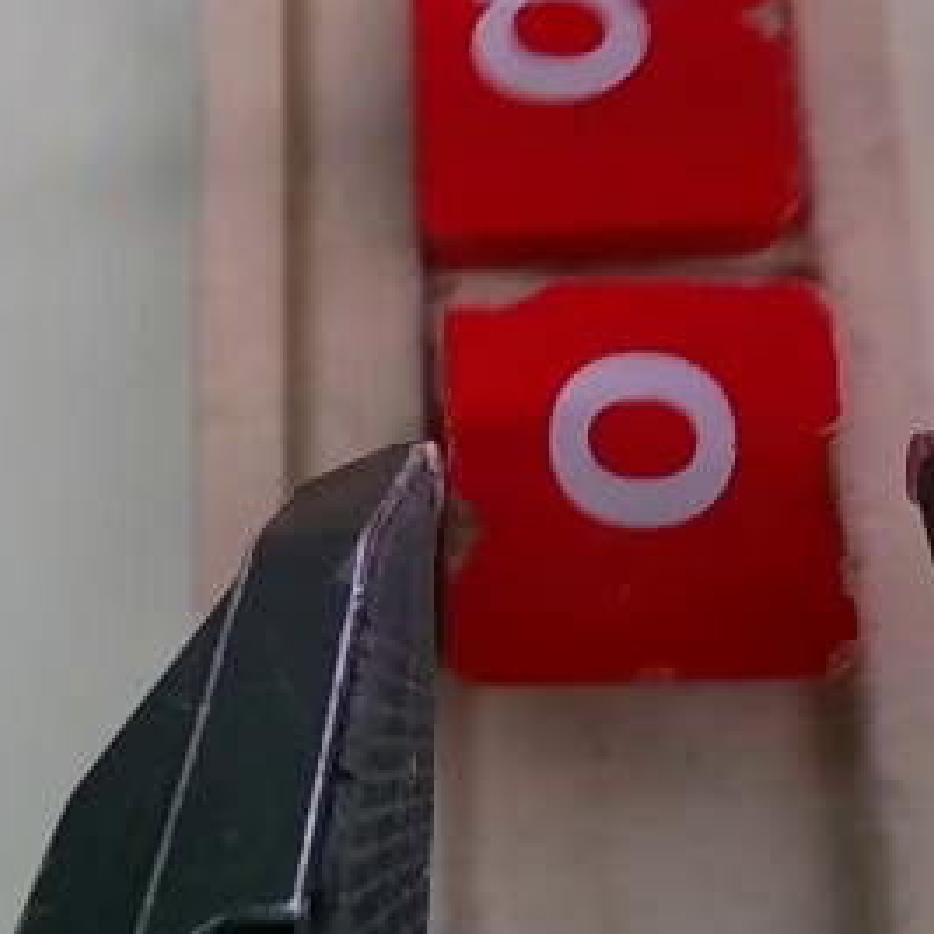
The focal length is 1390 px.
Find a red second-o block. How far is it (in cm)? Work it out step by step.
Position in the image: (638, 425)
Endpoints: (650, 281), (650, 676)
Size in the image = 676 - 281 = 395 px
True size ~ 3.0 cm
Distance from the camera = focal length * true size / size in the image = 1390 * 3.0 / 395 = 10.6 cm
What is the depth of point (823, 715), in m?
0.10
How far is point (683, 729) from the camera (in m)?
0.10
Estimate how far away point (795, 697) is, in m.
0.10
